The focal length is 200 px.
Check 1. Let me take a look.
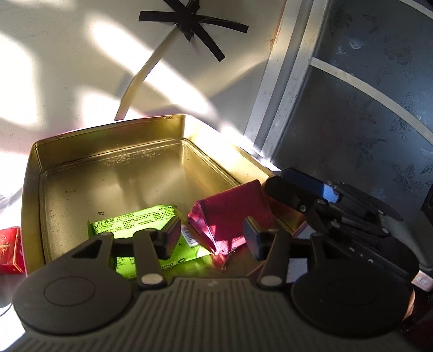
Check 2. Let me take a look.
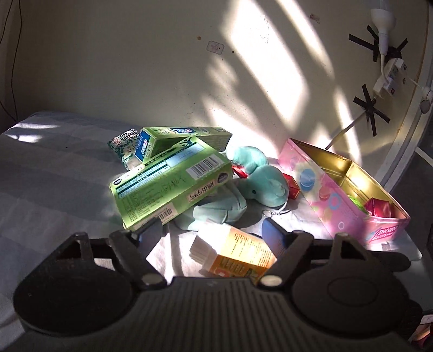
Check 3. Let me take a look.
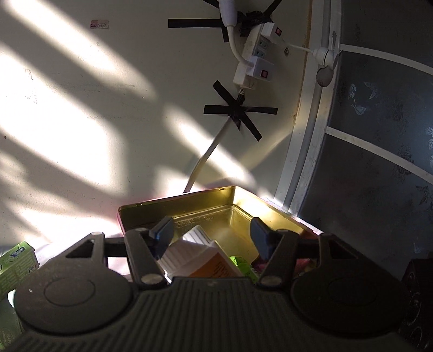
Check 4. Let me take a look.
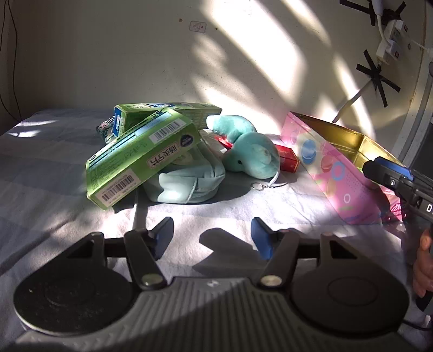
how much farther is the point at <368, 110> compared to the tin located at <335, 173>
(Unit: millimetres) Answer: 190 millimeters
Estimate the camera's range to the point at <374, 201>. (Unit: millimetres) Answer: 215 millimeters
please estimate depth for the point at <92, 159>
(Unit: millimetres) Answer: 216 millimeters
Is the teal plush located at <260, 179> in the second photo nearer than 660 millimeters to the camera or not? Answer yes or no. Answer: yes
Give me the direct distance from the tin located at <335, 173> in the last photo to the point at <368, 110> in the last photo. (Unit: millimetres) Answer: 400 millimeters
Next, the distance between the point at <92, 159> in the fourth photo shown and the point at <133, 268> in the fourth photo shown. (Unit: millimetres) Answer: 199 millimeters
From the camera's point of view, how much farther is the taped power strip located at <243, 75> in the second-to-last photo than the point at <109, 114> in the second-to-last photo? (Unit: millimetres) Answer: 80 millimeters
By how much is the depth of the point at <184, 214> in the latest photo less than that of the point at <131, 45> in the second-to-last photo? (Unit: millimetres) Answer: 51 millimeters
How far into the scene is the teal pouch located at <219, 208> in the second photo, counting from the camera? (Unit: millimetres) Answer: 229 millimeters
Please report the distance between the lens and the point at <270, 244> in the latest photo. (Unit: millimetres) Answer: 109 millimeters
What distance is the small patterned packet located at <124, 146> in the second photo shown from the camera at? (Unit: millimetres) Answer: 298 millimeters
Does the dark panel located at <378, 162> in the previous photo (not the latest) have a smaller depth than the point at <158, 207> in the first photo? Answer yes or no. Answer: no
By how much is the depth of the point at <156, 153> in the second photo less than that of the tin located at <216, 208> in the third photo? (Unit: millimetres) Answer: 271 millimeters
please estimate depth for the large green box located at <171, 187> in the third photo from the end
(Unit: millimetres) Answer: 201 millimeters
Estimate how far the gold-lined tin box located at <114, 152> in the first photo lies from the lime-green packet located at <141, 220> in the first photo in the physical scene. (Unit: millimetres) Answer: 185 millimeters
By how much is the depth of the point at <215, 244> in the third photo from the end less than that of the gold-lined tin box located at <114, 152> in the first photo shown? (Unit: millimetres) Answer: 173 millimeters
